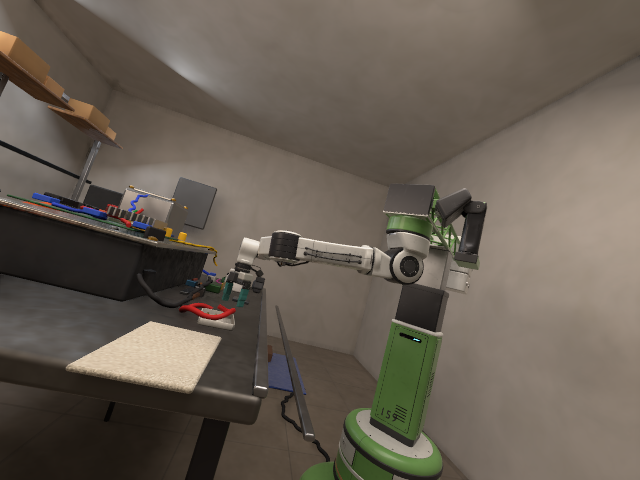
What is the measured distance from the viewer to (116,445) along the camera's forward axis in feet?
4.269

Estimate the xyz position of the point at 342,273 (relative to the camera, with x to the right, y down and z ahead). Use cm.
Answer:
(35.3, 52.5, 427.8)

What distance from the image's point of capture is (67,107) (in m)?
2.395

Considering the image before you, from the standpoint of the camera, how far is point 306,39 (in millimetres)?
2109

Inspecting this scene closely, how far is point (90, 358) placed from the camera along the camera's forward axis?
52.3cm

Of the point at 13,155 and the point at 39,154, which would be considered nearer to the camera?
the point at 13,155

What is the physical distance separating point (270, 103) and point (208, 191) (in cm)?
143.1

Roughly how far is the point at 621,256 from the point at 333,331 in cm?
336.4

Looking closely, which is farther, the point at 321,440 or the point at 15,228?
the point at 321,440

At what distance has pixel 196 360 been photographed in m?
0.644

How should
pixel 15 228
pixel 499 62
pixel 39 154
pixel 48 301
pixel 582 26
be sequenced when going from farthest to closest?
1. pixel 39 154
2. pixel 499 62
3. pixel 582 26
4. pixel 15 228
5. pixel 48 301

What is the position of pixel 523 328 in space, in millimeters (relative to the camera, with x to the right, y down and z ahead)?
(1316, 572, 1765)

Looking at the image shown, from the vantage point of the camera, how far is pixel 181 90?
10.987ft

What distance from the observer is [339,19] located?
1.873 metres

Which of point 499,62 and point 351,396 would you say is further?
point 351,396

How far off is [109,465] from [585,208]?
9.128ft

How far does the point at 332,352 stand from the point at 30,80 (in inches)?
165.63

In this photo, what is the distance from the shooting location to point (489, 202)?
2382 mm

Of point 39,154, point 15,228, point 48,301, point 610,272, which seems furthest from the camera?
point 39,154

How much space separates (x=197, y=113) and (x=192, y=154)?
0.566 metres

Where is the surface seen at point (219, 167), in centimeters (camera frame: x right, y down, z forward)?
(-148.4, -107.1, 402.9)

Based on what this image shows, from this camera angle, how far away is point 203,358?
666 mm

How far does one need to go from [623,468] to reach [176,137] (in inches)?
197.30
